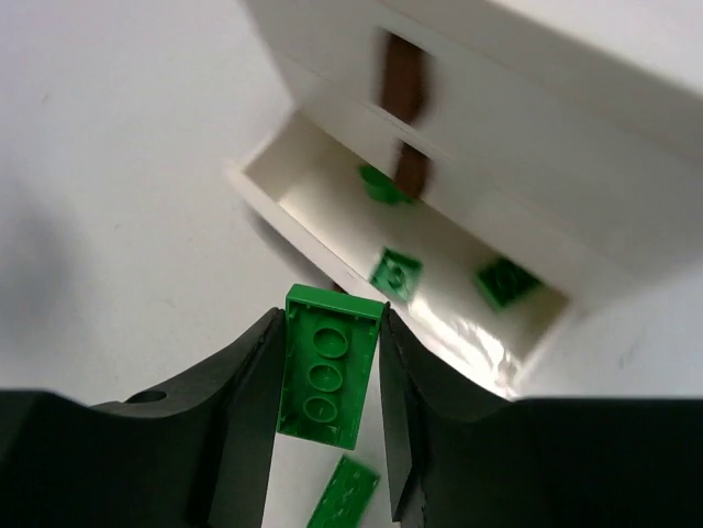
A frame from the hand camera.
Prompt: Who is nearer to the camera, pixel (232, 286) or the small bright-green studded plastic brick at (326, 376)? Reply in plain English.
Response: That's the small bright-green studded plastic brick at (326, 376).

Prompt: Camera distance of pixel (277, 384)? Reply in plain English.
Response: It's 4.8 inches away.

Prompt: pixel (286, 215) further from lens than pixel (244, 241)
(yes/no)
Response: No.

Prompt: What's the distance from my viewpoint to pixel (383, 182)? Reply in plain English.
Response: Close to 13.2 inches.

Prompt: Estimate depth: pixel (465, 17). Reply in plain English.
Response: Approximately 4.9 inches.

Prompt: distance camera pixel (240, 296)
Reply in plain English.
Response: Looks like 14.7 inches.

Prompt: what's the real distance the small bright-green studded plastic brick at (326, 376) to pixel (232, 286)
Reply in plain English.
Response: roughly 9.7 inches

